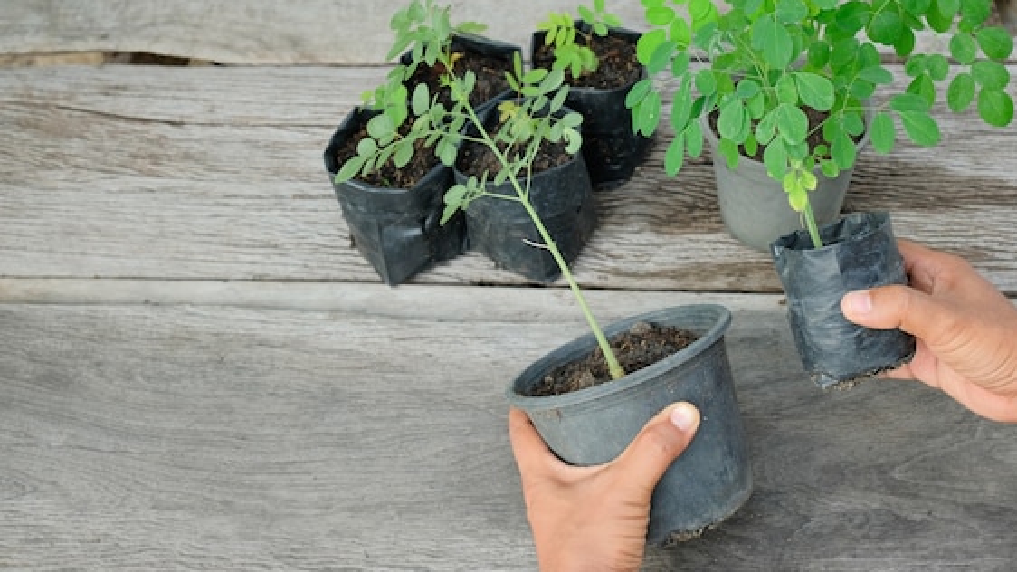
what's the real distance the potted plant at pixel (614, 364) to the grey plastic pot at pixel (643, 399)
41 mm.
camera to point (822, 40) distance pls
1076 mm.
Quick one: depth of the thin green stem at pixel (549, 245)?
1066 mm.
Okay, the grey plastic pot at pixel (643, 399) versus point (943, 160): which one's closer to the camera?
The grey plastic pot at pixel (643, 399).
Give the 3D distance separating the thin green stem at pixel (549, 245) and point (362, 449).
209 mm.
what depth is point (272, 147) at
1369 mm.
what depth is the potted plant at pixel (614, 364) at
1057 mm.
